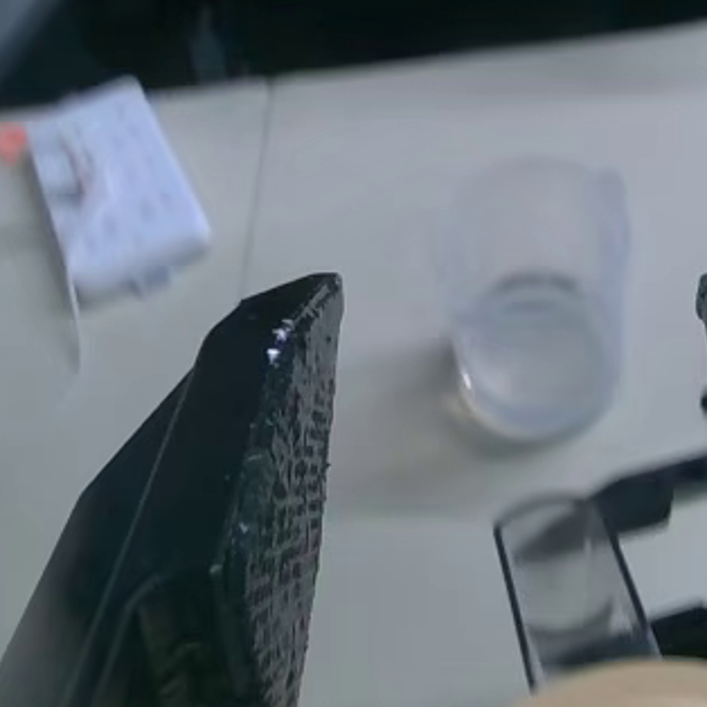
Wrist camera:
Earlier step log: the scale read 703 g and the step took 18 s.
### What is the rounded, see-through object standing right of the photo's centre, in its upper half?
It is a clear, cup-like container.

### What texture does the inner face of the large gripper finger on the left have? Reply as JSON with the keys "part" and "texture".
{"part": "inner face of gripper finger", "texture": "rough, with a grid-like pattern"}

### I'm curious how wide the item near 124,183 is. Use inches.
3.4 in.

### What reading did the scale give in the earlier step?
703 g

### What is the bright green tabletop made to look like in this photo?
The tabletop isn't green; it's whitish-grey.

